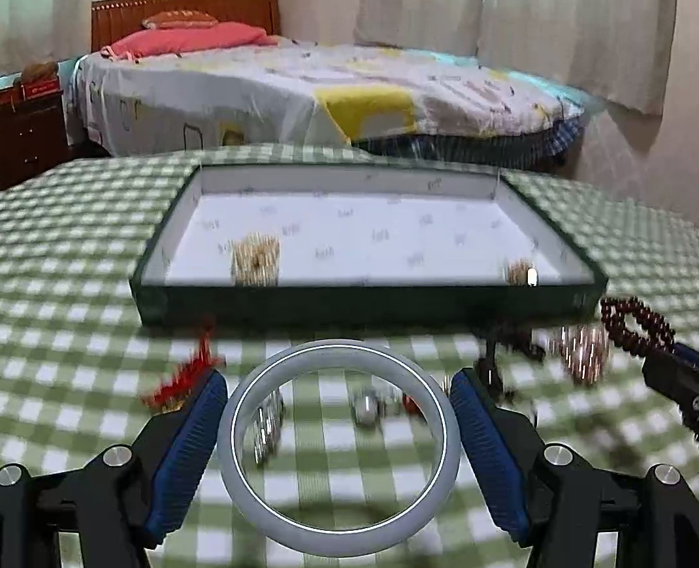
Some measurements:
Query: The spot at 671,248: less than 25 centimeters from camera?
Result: no
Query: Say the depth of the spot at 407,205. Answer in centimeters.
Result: 40 centimeters
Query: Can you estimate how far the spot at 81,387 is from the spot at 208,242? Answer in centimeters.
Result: 16 centimeters
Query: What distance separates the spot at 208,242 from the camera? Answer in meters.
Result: 0.31 meters
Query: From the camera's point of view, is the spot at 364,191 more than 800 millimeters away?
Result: no
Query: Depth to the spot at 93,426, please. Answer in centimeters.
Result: 17 centimeters
